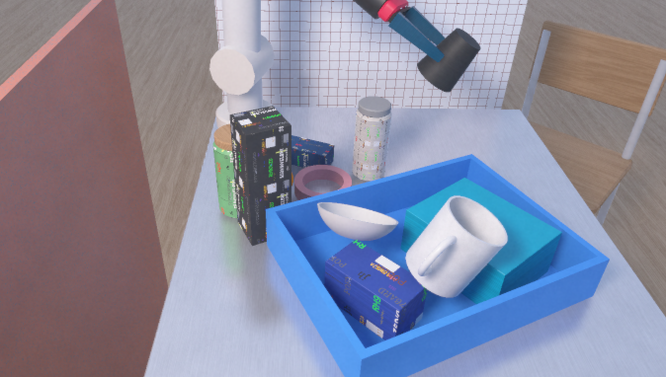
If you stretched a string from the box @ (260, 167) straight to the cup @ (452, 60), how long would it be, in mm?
403 millimetres or so.
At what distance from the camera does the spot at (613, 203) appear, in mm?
Somewhere near 2489 millimetres.
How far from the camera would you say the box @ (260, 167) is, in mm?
The box @ (260, 167) sits about 796 millimetres away.
